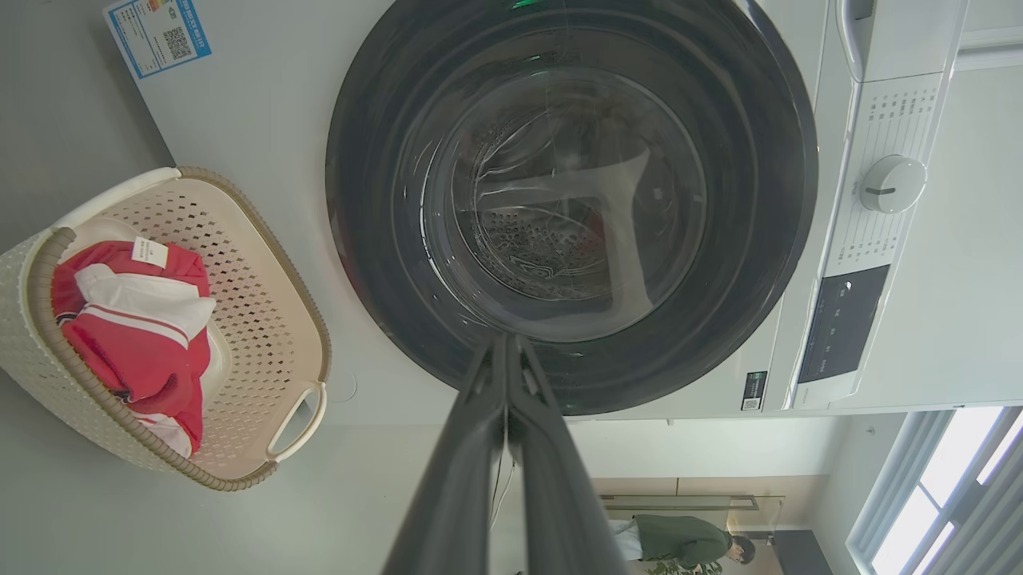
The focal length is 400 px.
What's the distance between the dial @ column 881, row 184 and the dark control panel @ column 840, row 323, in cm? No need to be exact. 15 cm
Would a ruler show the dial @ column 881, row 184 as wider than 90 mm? no
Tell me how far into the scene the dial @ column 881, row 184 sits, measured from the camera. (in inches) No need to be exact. 13 in
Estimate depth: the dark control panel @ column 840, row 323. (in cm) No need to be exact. 39 cm
